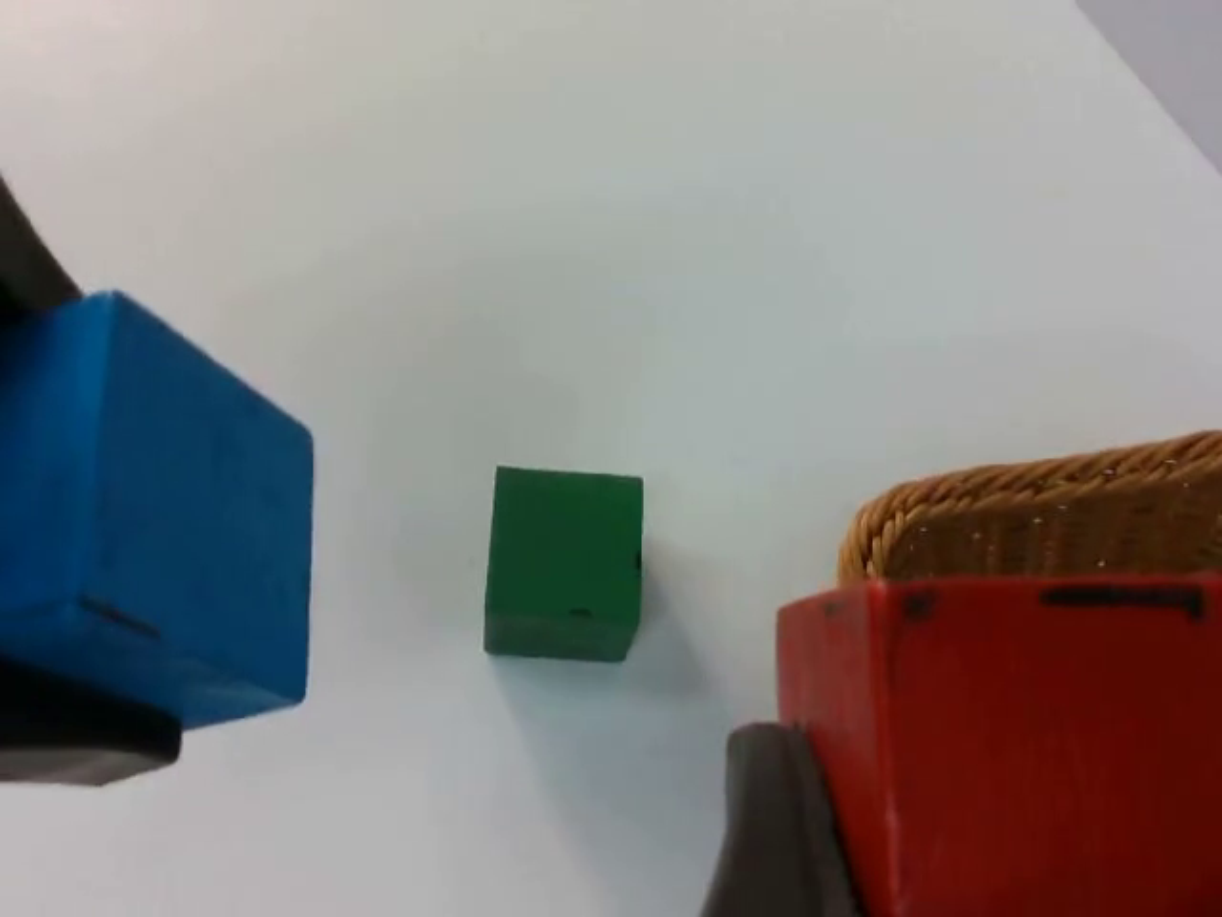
How broad is the green cube at pixel column 564, row 564?
A: 1.9 inches B: 4.0 inches
Answer: A
What's the straight distance from the red cube at pixel column 1012, row 736 over to the green cube at pixel column 564, row 564?
A: 11.1 inches B: 7.9 inches
Answer: A
How far off is the green cube at pixel column 564, row 564 from whoever took this picture?
A: 14.3 inches B: 29.5 inches C: 6.9 inches
Answer: A
